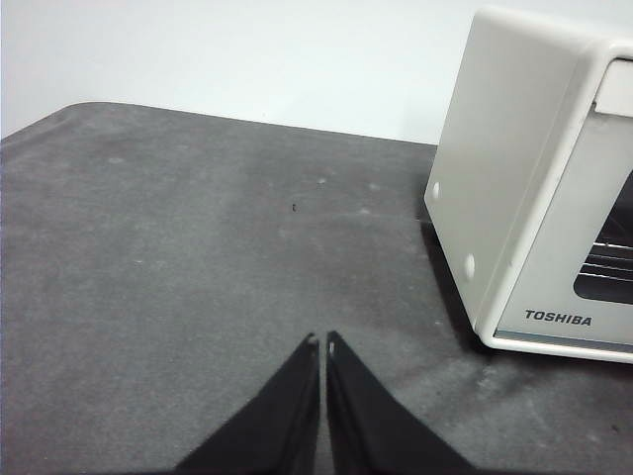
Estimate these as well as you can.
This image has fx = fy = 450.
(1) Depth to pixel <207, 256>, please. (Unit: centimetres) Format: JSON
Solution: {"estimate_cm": 37.3}
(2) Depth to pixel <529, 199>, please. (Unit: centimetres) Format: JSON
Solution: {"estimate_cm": 23.9}
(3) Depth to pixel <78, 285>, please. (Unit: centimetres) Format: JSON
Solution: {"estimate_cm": 32.2}
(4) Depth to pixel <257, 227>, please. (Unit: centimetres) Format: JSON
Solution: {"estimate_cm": 42.6}
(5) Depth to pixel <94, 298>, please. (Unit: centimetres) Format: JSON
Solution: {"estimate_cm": 31.3}
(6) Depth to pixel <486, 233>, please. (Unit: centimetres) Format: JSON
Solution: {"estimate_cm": 28.9}
